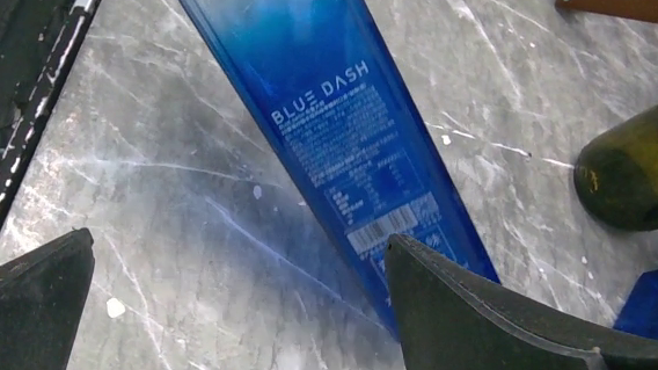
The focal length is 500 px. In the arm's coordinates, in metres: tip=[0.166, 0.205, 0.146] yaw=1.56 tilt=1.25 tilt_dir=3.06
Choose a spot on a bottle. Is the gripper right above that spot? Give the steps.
Bottle: pixel (656, 168)
Going straight down, the gripper lands at: (197, 310)
Gap right in the image ~ 0.266 m
Gap up in the image ~ 0.081 m
Image right, in the arm's axes = (cos(yaw), sin(yaw)) = (cos(1.56), sin(1.56)) = (0.011, 1.000)
Image up, in the arm's axes = (-sin(yaw), cos(yaw)) = (-1.000, 0.011)
Move = gap right * image right + gap up * image up = 0.266 * (0.011, 1.000) + 0.081 * (-1.000, 0.011) = (-0.078, 0.267) m
Target = tip + move = (0.166, 0.205) + (-0.078, 0.267) = (0.088, 0.472) m
Length of the move = sqrt((-0.078)**2 + 0.267**2) = 0.278 m
Lined up (within 0.02 m)? 0.278 >= 0.02, so no
